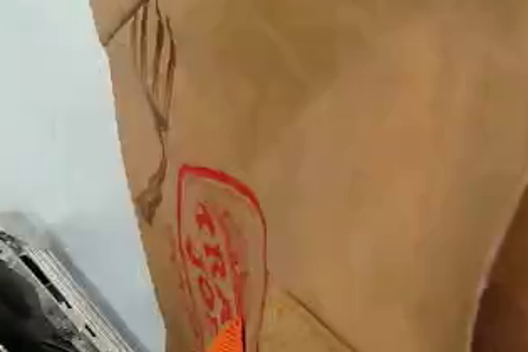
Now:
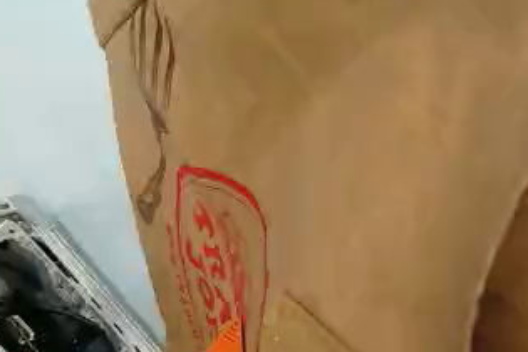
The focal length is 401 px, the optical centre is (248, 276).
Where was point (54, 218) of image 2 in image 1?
[50, 236]
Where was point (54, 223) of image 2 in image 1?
[48, 242]
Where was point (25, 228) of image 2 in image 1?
[15, 248]
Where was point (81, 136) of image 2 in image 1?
[80, 149]
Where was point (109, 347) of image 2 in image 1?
out of view
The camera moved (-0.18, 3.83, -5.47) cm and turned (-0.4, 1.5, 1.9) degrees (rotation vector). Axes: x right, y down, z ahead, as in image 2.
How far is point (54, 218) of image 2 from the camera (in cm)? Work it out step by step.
Match in image 1: (50, 236)
Lens distortion: small
Without the rotation = (50, 236) rotated by (0.4, -1.5, -1.9) degrees = (35, 239)
Shift in y = 239 − 218 = 21 px
Pixels from centre = 239 − 276 = -37 px
Depth = (focal length × move down − pixels from centre × move ahead) ÷ shift = (401 × 3.83 − (-37) × (-5.47)) ÷ 21 = (1535.83 − 202.39) ÷ 21 = 1333.44 ÷ 21 = 63.5 cm
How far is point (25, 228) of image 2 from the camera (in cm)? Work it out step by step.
Match in image 1: (15, 248)
Lens distortion: small
Without the rotation = (15, 248) rotated by (0.4, -1.5, -1.9) degrees = (0, 253)
Shift in x = 0 − 25 = -25 px
Pixels from centre = 0 − 248 = -248 px
Depth = (focal length × move right − pixels from centre × move ahead) ÷ shift = (401 × (-0.18) − (-248) × (-5.47)) ÷ (-25) = (-72.18 − 1356.56) ÷ (-25) = -1428.74 ÷ (-25) = 57.1 cm
